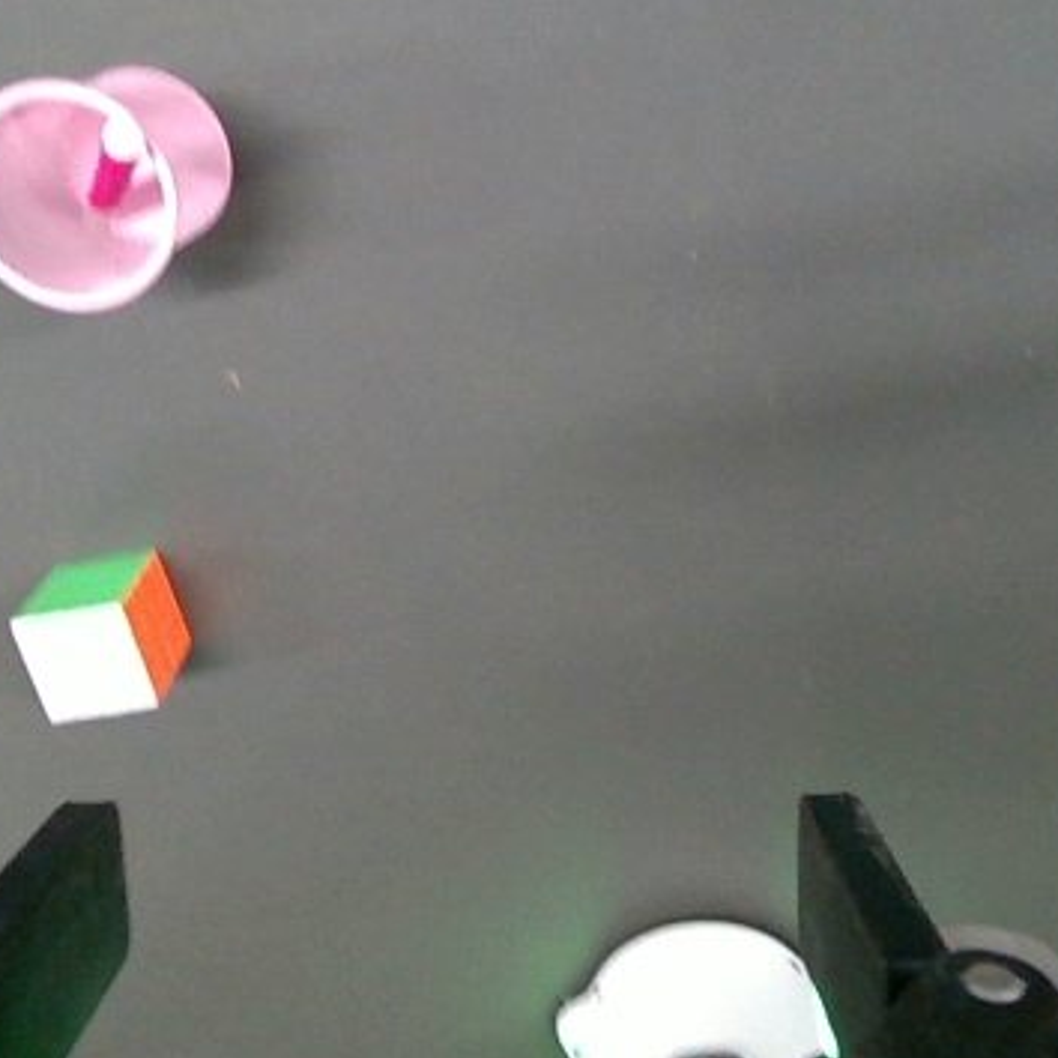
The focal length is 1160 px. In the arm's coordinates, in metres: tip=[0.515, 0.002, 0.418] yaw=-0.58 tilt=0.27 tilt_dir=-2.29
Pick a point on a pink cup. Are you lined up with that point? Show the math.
Pink cup: pixel (40, 213)
Spot straight below the gripper: (548, 259)
Offset right in the picture ≈ -0.223 m
Offset up in the picture ≈ 0.034 m
Picture right, in the arm's axes = (cos(yaw), sin(yaw)) = (cos(-0.58), sin(-0.58)) = (0.836, -0.548)
Picture up, in the arm's axes = (-sin(yaw), cos(yaw)) = (0.548, 0.836)
Move = offset right × picture right + offset up × picture up = -0.223 × (0.836, -0.548) + 0.034 × (0.548, 0.836) = (-0.168, 0.151) m
Target = tip + move = (0.515, 0.002) + (-0.168, 0.151) = (0.347, 0.153) m
Length of the move = √((-0.168)² + 0.151²) = 0.226 m
Lined up (within 0.02 m)? 0.226 ≥ 0.02, so no
